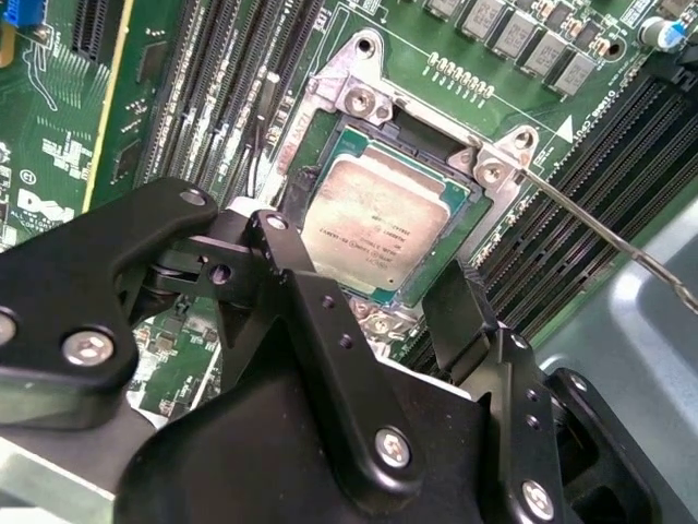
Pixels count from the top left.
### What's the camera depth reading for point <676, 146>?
131 mm

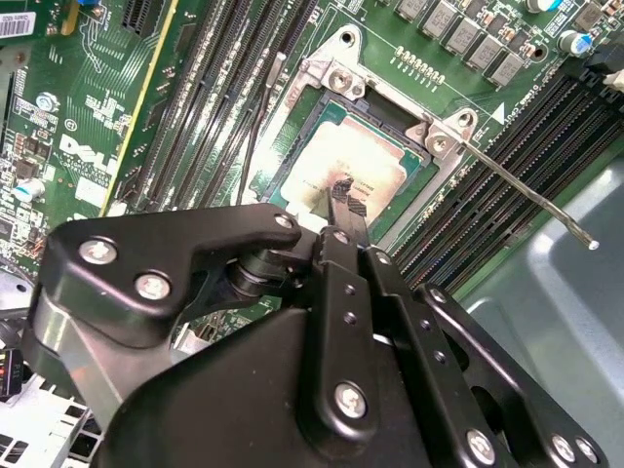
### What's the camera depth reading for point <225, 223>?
101 mm

